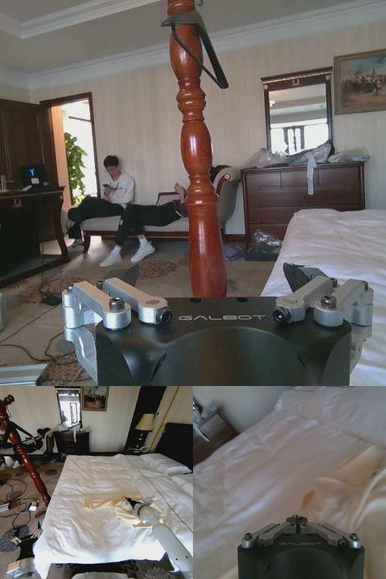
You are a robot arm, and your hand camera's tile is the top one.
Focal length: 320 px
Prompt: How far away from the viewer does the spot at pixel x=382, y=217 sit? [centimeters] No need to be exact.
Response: 145 cm.

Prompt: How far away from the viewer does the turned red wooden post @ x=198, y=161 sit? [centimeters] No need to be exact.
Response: 78 cm.

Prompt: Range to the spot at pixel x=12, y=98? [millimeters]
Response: 4456 mm.

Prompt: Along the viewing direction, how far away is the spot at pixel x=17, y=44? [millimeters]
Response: 3634 mm.

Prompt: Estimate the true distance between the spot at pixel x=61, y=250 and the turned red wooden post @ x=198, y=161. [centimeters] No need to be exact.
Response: 301 cm.

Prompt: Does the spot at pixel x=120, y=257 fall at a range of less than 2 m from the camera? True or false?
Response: False.

